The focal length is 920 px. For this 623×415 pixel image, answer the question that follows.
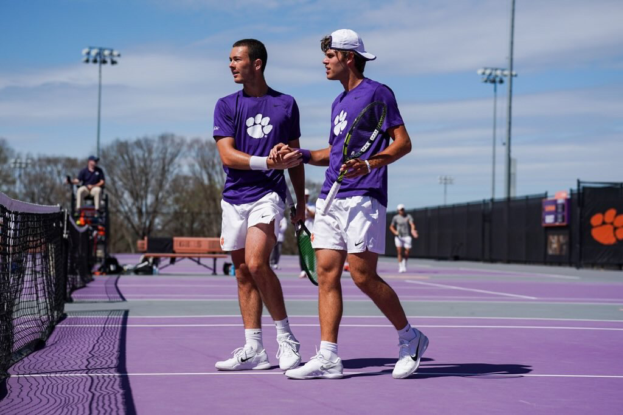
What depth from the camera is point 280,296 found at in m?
6.11

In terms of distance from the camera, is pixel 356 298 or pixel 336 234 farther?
pixel 356 298

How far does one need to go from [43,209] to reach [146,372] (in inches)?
169

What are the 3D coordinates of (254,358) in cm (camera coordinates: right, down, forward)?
(-37, 100, 605)

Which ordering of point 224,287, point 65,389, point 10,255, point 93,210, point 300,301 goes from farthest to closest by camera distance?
point 93,210, point 224,287, point 300,301, point 10,255, point 65,389

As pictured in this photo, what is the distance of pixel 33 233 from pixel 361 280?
435 cm

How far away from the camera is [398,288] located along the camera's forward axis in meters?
16.8

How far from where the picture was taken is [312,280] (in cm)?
638

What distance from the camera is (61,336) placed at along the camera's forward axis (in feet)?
26.6

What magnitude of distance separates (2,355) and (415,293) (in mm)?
10010

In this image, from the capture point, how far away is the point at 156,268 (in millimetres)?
22578

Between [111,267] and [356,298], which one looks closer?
[356,298]

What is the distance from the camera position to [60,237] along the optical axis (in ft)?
39.7

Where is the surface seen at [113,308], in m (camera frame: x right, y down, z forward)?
(-2.38, 1.22, 11.05)

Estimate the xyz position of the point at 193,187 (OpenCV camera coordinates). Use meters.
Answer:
(-8.92, -1.52, 69.75)

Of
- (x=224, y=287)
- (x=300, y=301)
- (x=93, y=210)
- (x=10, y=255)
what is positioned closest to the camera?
(x=10, y=255)

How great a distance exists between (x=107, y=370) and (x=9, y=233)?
4.38 ft

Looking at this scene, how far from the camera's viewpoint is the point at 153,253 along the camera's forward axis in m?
22.5

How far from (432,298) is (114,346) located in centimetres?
746

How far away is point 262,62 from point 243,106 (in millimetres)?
346

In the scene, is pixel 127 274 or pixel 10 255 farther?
pixel 127 274

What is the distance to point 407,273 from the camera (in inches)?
978

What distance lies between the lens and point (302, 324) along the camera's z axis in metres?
9.16
